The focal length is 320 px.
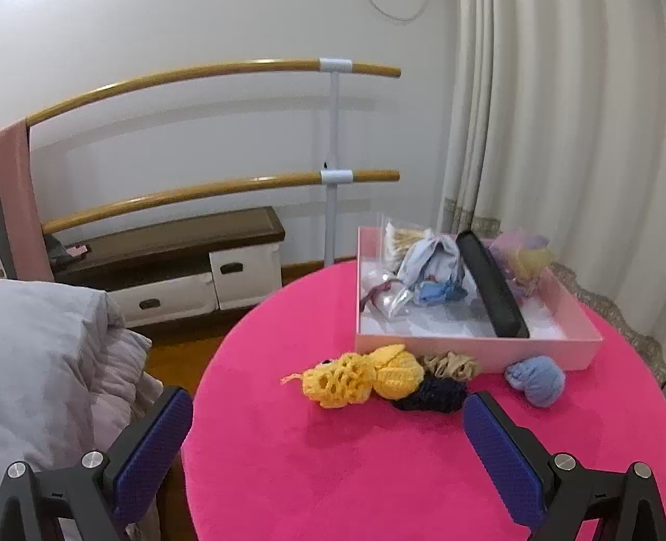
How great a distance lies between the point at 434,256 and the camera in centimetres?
37.5

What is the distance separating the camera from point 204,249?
1.29 m

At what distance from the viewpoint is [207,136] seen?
1.35 metres

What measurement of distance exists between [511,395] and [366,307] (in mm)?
195

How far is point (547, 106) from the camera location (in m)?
1.06

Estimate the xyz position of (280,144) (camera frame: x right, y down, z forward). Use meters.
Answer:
(-0.248, -0.613, 1.480)

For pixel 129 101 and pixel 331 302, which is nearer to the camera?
pixel 331 302

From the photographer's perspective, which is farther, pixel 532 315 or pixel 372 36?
pixel 372 36

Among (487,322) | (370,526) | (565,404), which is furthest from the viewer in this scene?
(487,322)

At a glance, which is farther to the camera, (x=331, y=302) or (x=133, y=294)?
(x=133, y=294)

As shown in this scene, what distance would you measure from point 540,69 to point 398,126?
84.7cm

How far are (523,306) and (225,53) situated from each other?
4.930ft

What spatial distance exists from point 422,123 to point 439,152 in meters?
0.22

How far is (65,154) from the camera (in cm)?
110.6

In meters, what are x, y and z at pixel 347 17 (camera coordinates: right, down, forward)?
(0.086, -1.270, 1.267)

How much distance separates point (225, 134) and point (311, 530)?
5.033ft

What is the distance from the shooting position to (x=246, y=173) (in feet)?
4.92

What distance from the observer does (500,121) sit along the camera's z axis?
52.11 inches

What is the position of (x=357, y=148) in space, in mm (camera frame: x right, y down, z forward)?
(132, -647, 1632)

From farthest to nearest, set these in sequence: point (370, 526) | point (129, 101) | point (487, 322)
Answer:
point (129, 101), point (487, 322), point (370, 526)

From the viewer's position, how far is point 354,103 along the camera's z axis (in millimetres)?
1504

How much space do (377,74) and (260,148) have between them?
0.65m

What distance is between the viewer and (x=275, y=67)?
1.09 metres
